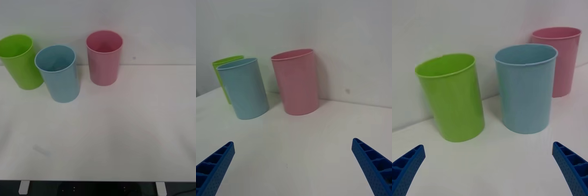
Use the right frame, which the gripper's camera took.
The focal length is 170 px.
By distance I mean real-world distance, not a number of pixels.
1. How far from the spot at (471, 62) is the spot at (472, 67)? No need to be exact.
~7 cm
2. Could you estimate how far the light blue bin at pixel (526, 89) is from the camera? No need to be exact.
~42 cm
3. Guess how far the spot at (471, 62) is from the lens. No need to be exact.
~49 cm
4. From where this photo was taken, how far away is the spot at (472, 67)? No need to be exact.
~43 cm
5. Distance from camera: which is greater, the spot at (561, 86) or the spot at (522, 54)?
the spot at (561, 86)
